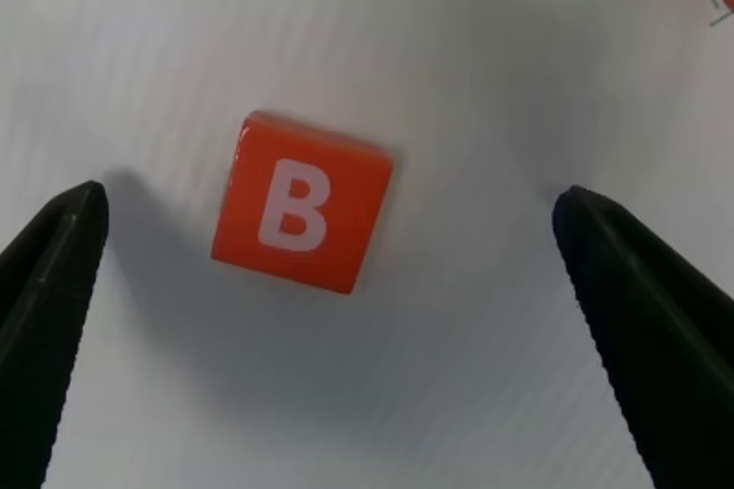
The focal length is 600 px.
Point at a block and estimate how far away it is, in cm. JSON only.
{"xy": [310, 178], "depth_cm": 11.3}
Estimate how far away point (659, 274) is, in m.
0.095
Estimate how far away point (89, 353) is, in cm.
14.3
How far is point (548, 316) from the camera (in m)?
0.136
